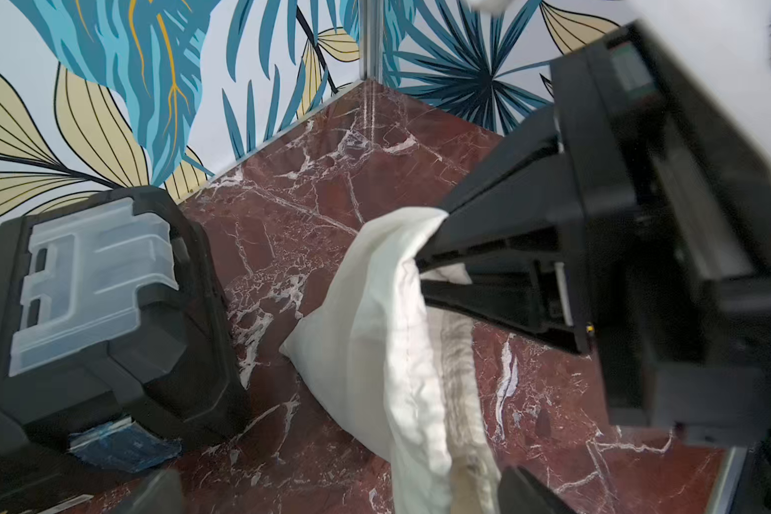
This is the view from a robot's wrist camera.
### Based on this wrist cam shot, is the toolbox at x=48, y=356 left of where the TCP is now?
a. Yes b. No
a.

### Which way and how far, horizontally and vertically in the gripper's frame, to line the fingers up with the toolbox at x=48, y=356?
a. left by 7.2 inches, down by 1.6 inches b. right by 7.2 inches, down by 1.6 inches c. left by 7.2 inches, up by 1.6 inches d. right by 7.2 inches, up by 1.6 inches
a.

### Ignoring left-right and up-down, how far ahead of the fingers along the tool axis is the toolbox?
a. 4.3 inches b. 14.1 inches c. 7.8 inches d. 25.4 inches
a.

